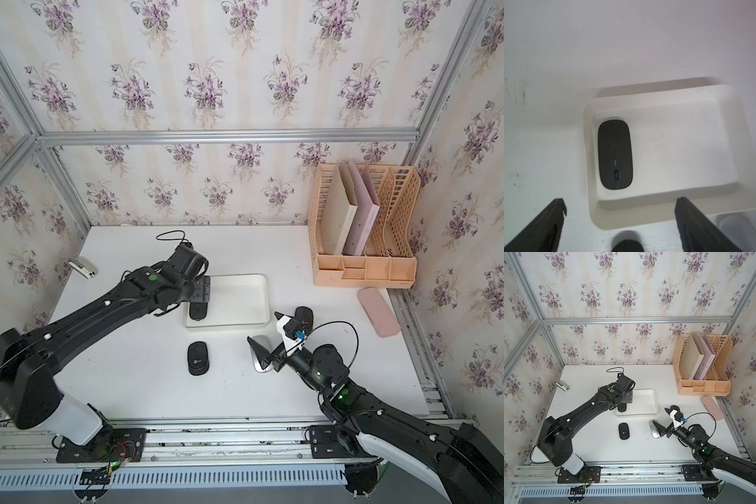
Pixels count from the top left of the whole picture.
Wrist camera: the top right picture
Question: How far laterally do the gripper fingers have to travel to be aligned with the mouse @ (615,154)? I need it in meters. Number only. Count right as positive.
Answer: -0.010

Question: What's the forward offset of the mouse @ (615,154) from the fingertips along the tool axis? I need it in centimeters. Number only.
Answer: 12.6

